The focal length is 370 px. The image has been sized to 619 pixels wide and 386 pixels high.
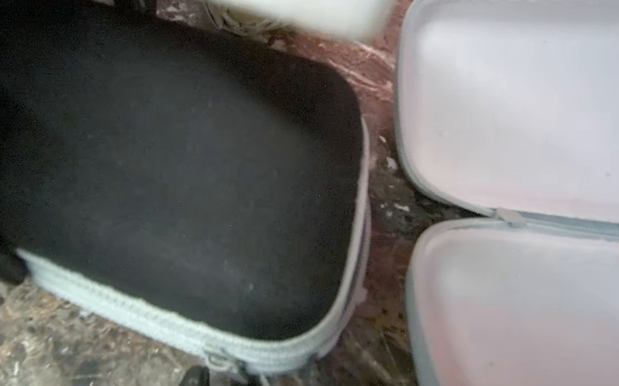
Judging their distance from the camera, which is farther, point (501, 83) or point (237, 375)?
point (501, 83)

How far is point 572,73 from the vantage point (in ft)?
0.47

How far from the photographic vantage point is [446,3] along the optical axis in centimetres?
14.3

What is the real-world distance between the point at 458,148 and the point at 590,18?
0.06m

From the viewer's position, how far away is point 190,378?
0.09 m

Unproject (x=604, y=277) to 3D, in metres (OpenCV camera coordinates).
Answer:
(0.087, 0.023, 0.130)

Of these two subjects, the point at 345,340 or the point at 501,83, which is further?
the point at 501,83

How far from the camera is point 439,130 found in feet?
0.48

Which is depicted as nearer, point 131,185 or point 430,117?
point 131,185

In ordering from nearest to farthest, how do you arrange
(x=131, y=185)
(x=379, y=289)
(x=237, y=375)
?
(x=131, y=185) < (x=237, y=375) < (x=379, y=289)

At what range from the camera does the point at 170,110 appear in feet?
0.29

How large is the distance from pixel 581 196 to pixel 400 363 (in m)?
0.08

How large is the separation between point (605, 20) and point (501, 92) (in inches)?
1.45

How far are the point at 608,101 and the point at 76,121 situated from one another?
6.63 inches

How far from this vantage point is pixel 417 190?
0.515 ft

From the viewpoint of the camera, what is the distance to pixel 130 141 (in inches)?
3.36

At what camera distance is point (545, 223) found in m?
0.14

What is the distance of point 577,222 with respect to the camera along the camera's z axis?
0.14 metres

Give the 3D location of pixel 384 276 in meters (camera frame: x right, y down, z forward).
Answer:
(0.024, 0.026, 0.135)

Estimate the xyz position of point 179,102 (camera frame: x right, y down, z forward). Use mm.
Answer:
(-34, -22, 91)

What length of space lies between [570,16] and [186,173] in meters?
0.14

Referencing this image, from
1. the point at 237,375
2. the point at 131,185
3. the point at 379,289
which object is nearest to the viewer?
the point at 131,185

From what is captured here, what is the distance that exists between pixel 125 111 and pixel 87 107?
10 mm
